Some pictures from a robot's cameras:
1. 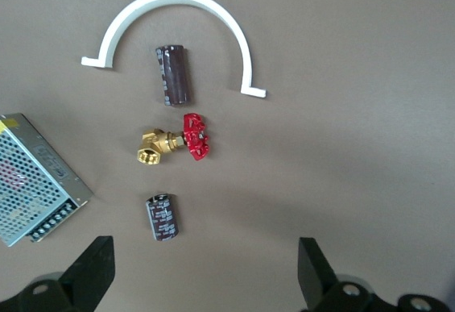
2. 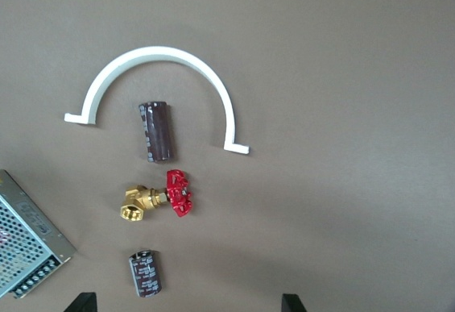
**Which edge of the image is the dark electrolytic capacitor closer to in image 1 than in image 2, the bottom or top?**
top

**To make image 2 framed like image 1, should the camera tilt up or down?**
down

